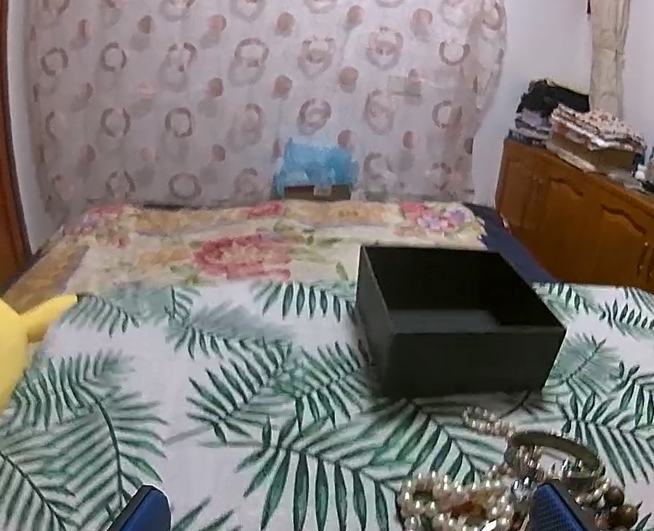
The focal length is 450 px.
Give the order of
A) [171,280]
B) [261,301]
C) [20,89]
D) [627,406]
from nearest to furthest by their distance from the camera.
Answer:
[627,406]
[261,301]
[171,280]
[20,89]

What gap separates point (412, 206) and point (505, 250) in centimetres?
38.4

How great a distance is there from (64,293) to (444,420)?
91.0 centimetres

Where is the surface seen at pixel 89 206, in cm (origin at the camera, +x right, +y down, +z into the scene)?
(-119.8, -35.1, 204.2)

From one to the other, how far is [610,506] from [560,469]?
0.132ft

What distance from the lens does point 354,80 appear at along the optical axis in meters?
2.026

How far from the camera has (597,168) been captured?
1575 millimetres

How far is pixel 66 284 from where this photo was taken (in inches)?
36.45

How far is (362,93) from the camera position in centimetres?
205.5

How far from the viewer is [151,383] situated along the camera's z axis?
0.293 meters

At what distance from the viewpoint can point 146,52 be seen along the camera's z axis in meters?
1.796

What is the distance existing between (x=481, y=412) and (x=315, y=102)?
6.536 feet

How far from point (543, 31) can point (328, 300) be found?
2310 mm

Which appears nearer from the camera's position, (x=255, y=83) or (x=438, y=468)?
(x=438, y=468)

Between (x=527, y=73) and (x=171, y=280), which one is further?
(x=527, y=73)

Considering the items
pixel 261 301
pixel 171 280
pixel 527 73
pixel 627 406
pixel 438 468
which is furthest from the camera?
pixel 527 73

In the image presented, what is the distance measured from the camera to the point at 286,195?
2014 mm

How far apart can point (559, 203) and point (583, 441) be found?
1799 millimetres

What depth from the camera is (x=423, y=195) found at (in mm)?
2237

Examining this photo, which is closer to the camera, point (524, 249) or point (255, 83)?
point (524, 249)

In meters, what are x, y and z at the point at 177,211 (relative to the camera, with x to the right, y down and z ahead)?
(-0.495, -0.194, 1.440)

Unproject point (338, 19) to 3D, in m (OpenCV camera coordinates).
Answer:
(0.036, -1.176, 1.885)

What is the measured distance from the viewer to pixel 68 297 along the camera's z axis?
67.5 centimetres
